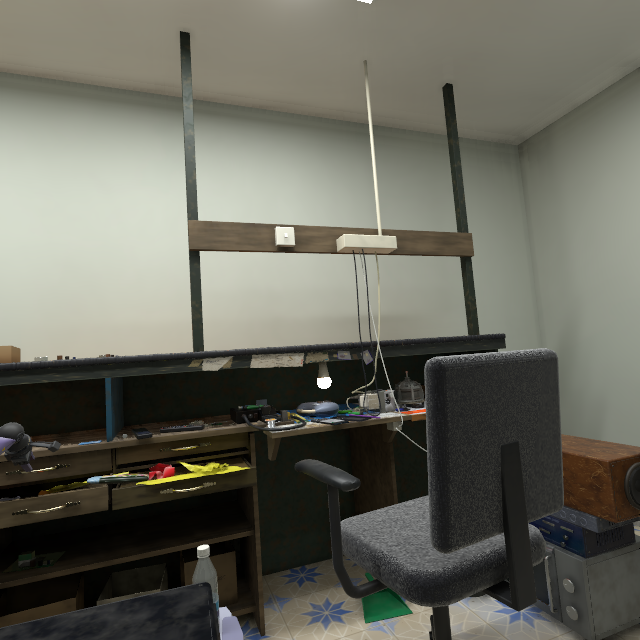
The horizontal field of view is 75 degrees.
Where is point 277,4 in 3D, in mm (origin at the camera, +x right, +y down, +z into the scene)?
(-170, -1259, 1660)

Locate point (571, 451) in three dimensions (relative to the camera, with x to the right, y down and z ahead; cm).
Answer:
(91.7, 47.9, 151.7)

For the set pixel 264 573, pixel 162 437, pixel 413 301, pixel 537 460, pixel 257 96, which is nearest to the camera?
pixel 537 460

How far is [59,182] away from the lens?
6.376 ft

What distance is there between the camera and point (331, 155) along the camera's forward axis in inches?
96.48

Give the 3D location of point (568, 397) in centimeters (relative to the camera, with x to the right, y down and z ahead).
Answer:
(159.0, 49.6, 266.3)

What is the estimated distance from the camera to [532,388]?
105.5 cm

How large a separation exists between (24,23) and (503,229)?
2.761 m

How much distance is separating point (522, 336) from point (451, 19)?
189.5 centimetres

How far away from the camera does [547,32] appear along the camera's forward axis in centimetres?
191.4

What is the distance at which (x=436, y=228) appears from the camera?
2649 millimetres

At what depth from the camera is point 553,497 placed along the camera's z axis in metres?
1.082

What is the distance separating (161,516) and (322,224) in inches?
66.35

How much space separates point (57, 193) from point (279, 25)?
4.106 ft

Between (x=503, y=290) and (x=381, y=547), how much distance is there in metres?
2.125

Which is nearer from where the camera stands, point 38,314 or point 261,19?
point 261,19

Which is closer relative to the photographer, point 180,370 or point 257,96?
point 180,370

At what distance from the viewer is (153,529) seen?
5.686ft

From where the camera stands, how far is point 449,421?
3.012ft

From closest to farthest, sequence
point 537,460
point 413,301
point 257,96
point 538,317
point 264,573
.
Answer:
point 537,460 → point 264,573 → point 257,96 → point 413,301 → point 538,317

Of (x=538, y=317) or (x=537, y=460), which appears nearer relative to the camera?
(x=537, y=460)

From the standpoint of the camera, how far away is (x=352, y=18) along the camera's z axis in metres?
1.755

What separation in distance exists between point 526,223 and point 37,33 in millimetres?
2920
